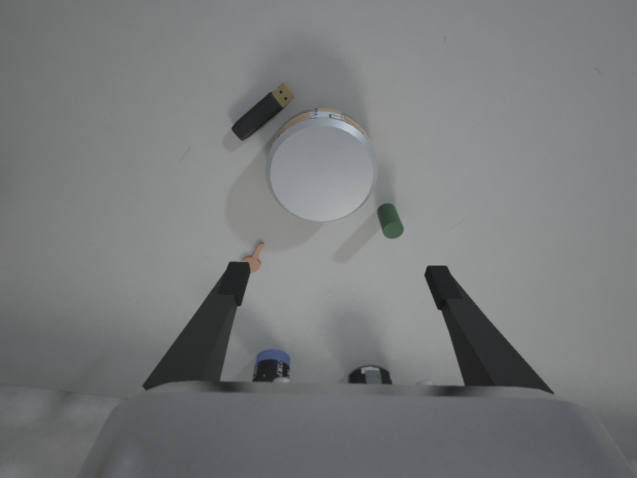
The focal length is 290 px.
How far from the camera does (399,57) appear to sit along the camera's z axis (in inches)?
8.04

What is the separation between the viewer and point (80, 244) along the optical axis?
0.990ft

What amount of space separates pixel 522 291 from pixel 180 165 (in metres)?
0.39

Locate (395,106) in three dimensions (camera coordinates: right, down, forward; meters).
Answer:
(0.058, -0.100, 0.223)

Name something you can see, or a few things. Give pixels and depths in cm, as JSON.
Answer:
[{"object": "USB stick", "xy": [263, 111], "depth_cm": 21.6}, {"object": "key", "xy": [254, 258], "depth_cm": 31.0}, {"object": "cap", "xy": [389, 221], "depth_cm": 25.1}, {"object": "can", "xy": [321, 165], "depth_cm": 21.5}]

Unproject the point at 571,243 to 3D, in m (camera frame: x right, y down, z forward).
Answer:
(0.262, 0.005, 0.304)

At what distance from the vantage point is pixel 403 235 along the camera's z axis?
0.971 feet

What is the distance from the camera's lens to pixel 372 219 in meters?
0.28

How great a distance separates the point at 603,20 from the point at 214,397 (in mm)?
302

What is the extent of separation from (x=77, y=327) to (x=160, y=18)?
0.39 metres

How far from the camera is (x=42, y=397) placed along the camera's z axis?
0.48 metres

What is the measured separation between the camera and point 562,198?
27.2cm

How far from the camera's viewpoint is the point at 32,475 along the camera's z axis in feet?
1.34

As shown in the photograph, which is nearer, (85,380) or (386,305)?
(386,305)

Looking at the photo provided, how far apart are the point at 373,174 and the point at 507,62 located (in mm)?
119

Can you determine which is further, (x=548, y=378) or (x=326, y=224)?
(x=548, y=378)

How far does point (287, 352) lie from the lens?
421mm

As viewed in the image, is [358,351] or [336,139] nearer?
[336,139]
